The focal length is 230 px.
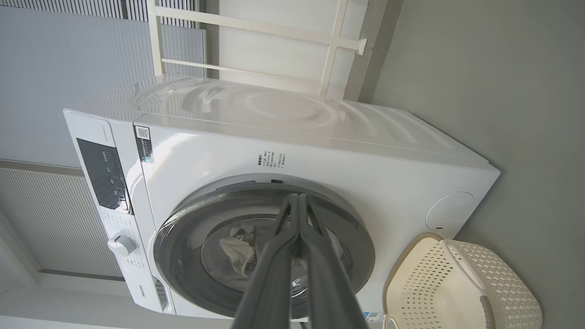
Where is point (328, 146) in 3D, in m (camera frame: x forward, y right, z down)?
(0.378, 0.062, -0.029)

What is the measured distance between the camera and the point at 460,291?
0.485 m

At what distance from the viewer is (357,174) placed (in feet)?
1.295

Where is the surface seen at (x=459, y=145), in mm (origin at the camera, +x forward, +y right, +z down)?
(494, 376, -42)

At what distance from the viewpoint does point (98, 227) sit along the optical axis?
54.03 inches

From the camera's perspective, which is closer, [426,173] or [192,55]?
[426,173]

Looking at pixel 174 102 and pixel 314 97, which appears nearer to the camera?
pixel 174 102

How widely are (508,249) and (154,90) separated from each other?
778 millimetres

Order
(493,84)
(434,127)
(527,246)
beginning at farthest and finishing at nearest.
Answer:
1. (434,127)
2. (493,84)
3. (527,246)

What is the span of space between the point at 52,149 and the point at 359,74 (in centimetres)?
167.0

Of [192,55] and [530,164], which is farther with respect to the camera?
[192,55]

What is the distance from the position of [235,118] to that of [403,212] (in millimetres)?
375

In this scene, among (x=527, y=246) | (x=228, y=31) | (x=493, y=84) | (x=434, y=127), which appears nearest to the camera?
(x=527, y=246)

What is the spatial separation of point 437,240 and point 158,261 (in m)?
0.530

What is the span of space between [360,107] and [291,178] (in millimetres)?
381

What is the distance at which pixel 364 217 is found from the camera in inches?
17.61

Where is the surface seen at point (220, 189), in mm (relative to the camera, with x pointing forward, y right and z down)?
(375, -122, 43)

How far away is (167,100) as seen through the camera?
44.1 cm

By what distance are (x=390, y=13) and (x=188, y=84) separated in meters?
0.835

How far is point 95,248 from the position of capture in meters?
1.432

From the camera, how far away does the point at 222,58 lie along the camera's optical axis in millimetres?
1021

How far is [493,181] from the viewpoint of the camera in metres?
0.410

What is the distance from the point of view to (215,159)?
1.228 ft
